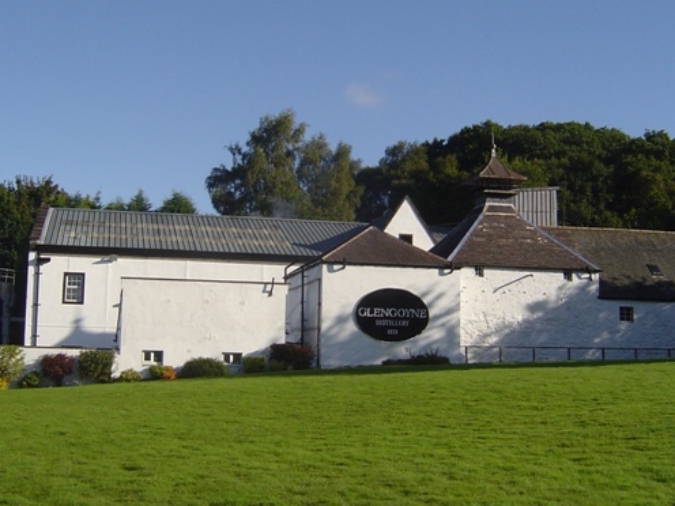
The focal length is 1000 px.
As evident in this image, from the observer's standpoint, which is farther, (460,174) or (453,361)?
(460,174)

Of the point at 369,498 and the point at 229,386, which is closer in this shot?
the point at 369,498

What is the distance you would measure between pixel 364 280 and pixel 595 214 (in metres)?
40.2

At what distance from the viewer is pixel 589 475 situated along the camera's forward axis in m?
13.4

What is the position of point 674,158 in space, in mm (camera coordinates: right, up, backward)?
(25466, 7161, -75969)

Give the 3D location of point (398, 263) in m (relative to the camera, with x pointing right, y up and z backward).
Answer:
(2.30, -0.39, -38.03)

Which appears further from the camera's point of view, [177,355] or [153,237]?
[153,237]

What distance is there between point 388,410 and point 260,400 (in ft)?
11.8

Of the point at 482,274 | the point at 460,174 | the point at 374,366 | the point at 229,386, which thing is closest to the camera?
the point at 229,386

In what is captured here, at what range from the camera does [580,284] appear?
42395 mm

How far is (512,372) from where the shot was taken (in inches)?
1065

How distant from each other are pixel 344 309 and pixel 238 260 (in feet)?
42.3

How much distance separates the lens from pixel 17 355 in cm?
3460

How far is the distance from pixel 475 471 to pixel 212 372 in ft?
73.6

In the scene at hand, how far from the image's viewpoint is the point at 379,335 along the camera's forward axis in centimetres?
3747

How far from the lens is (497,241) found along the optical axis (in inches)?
1684

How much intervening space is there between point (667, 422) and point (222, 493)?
7787mm

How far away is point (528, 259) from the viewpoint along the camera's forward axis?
1656 inches

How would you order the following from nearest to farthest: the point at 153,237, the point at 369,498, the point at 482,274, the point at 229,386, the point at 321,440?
1. the point at 369,498
2. the point at 321,440
3. the point at 229,386
4. the point at 482,274
5. the point at 153,237

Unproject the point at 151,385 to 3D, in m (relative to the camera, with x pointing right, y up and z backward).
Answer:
(-5.35, -3.82, -28.64)

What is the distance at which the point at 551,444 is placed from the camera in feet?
51.5

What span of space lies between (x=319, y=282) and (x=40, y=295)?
15193mm

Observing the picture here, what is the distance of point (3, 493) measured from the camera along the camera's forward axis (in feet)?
46.8
